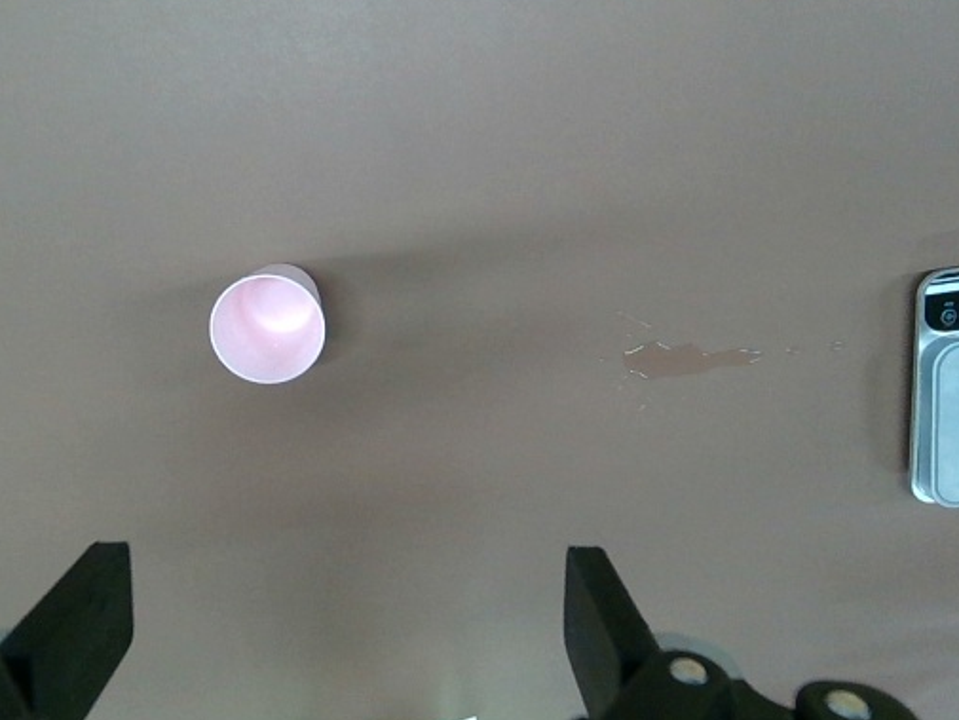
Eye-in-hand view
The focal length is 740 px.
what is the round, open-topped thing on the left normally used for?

holding drinks

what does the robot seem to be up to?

it might be about to deal with a small spill or pick something up from the surface, but it's not clear which.

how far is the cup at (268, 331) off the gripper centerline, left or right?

left by 89 mm

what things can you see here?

a cup, a small spill, a phone-like object, gripper fingers

